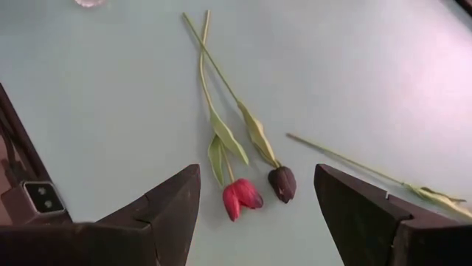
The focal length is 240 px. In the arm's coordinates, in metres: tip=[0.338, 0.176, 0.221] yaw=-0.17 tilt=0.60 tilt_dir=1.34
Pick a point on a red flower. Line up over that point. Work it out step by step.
Red flower: pixel (240, 199)
Where the gripper would land: (242, 185)
Gap right in the image ≈ -0.002 m
Gap up in the image ≈ -0.016 m
Image right, in the arm's axes = (cos(yaw), sin(yaw)) = (cos(-0.17), sin(-0.17)) = (0.986, -0.169)
Image up, in the arm's axes = (-sin(yaw), cos(yaw)) = (0.169, 0.986)
Move = gap right × image right + gap up × image up = -0.002 × (0.986, -0.169) + (-0.016) × (0.169, 0.986) = (-0.005, -0.015) m
Target = tip + move = (0.338, 0.176) + (-0.005, -0.015) = (0.333, 0.161) m
Distance to move = √((-0.005)² + (-0.015)²) = 0.016 m
Lined up before the move (within 0.02 m)? 0.016 < 0.02, so yes
